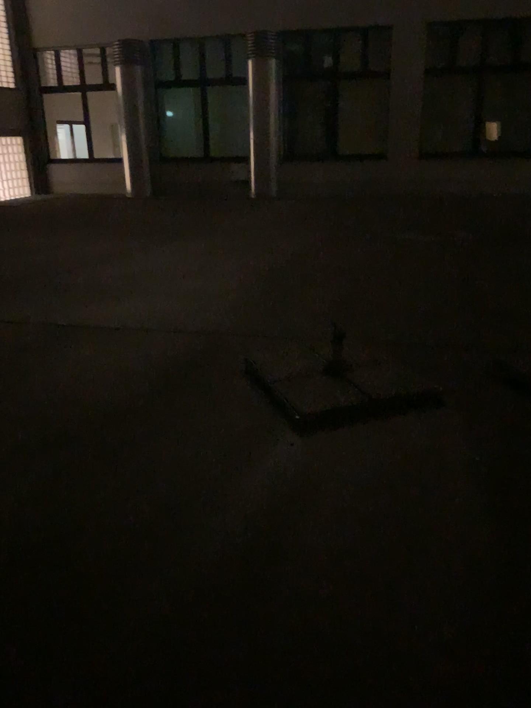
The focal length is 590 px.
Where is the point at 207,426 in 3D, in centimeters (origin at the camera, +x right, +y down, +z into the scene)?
(-29, 41, 299)

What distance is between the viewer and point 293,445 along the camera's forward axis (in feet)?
9.19

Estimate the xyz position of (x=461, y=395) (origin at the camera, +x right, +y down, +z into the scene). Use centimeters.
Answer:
(109, 27, 324)

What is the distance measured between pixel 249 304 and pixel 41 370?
1833 mm

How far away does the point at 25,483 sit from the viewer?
256cm

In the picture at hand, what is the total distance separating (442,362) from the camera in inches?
145

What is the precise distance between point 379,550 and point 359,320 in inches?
99.9

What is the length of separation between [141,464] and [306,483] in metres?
0.77

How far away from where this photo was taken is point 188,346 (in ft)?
13.3

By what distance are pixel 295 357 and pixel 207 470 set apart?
3.87 ft

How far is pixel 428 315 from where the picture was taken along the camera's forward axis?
458 cm

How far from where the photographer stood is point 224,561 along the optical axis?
2066 mm

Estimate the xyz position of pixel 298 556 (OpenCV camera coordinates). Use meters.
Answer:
(0.12, 0.74, 2.08)

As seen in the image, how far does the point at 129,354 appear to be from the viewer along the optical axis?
393cm

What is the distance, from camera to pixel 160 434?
2926 millimetres

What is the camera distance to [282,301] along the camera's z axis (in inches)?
196
